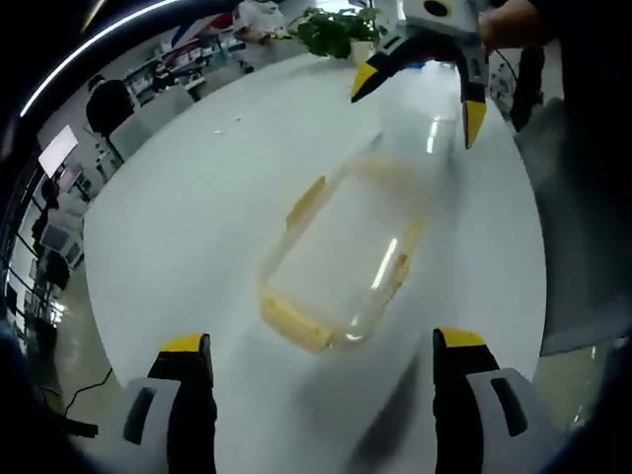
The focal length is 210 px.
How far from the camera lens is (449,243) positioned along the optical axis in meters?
0.17

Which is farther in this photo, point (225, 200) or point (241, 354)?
point (225, 200)

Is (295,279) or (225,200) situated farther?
(225,200)

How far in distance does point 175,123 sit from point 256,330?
2.787 feet

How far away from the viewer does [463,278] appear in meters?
0.15

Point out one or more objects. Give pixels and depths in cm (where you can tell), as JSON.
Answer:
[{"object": "green plant", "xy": [331, 32]}, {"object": "yellow latch", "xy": [304, 201], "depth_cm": 22.3}, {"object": "white table", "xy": [188, 197], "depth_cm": 26.7}, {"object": "clear plastic food container", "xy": [341, 253]}]

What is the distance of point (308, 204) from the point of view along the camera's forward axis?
21.9 cm

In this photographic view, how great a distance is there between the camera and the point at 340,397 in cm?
11.9

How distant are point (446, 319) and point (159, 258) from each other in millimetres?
324

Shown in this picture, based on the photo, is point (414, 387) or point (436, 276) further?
point (436, 276)

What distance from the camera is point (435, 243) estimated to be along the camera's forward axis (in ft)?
0.57

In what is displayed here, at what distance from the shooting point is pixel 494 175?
0.703 ft

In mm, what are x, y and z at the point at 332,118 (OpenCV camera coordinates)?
(18, -207, 328)

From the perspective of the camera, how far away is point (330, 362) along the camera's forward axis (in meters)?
0.14

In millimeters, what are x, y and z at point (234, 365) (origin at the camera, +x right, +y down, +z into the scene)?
(-73, 107, 139)

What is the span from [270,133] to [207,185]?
0.462 feet

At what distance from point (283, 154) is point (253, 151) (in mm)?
61

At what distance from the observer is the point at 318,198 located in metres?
0.22
